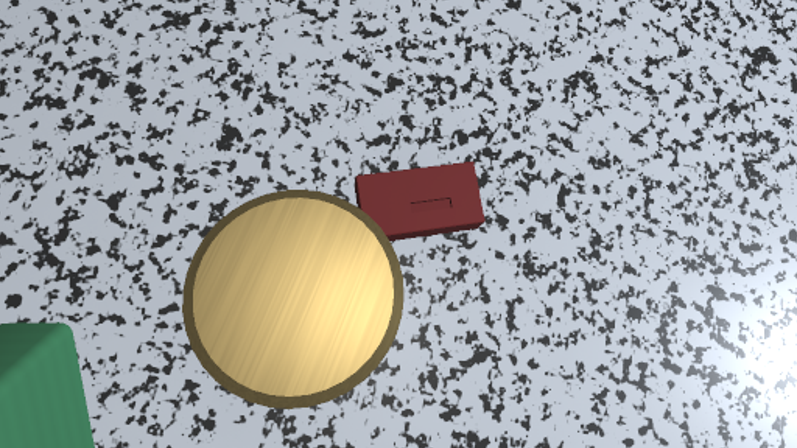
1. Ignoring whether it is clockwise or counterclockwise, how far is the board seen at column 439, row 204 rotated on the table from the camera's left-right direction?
9°
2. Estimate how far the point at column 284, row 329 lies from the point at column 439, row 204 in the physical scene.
13.3 cm
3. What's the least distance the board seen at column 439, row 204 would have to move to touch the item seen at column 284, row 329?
0.7 cm
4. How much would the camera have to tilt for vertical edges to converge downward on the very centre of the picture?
13°
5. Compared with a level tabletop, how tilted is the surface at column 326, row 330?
0°
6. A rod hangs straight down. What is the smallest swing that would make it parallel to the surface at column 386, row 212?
90°
